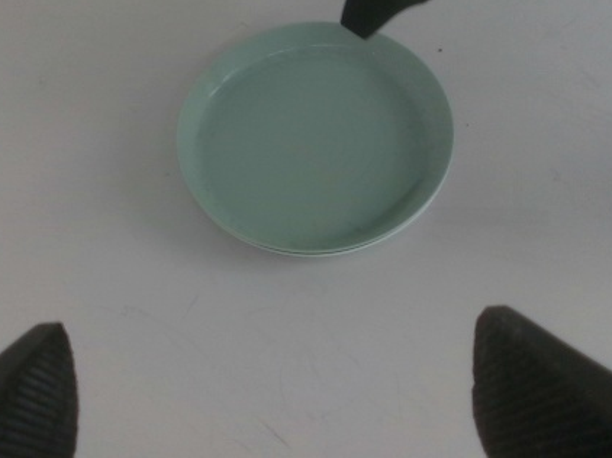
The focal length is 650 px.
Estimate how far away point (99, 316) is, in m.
0.430
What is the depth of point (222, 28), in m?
0.542
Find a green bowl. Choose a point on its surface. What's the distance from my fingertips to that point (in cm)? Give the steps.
Where the fingertips would meet: pixel (285, 357), depth ≈ 11.9 cm
Green bowl: pixel (315, 139), depth ≈ 47.3 cm
Ahead = object depth − fingertip depth = 47.3 − 11.9 = 35.4 cm
Right of the fingertips ≈ 3.2 cm
Down from the fingertips ≈ -7.2 cm
Total distance = √(ahead² + right² + down²) = √(35.4² + 3.2² + (-7.2)²) = 36.3 cm
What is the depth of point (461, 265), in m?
0.419
